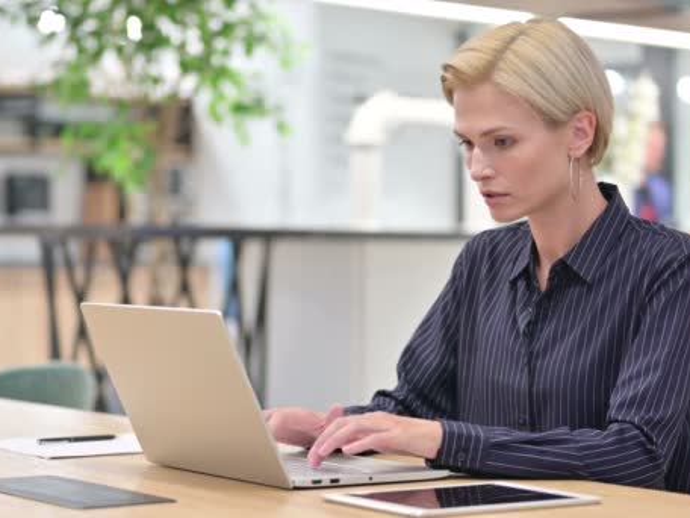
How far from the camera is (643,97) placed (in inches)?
247

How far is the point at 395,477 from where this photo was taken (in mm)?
1816

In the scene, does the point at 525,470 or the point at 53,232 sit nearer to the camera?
the point at 525,470

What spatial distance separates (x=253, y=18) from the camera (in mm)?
6122

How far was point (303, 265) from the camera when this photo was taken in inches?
232

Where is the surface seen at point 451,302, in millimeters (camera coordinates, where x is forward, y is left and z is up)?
(2241, -149, -60)

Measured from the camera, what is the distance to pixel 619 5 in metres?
4.33

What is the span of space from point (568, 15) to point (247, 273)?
229 cm

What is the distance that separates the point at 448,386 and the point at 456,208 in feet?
22.5

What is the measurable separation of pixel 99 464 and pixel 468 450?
484 millimetres

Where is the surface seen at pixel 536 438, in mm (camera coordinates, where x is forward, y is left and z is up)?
(1833, -219, -205)

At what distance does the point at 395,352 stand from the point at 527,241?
3.61 m

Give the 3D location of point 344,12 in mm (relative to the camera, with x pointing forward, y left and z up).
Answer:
(9035, 4, 1390)

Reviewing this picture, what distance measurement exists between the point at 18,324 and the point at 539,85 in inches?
291

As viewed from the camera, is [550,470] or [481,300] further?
[481,300]

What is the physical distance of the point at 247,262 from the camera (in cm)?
622

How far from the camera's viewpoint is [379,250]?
18.9 feet

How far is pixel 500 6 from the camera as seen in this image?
4106 mm

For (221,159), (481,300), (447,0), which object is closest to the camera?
(481,300)

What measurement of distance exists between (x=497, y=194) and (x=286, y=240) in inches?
155

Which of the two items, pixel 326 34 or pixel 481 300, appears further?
pixel 326 34

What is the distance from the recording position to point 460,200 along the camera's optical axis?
29.5 ft

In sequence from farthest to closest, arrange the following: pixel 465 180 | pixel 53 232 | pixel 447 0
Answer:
1. pixel 465 180
2. pixel 53 232
3. pixel 447 0
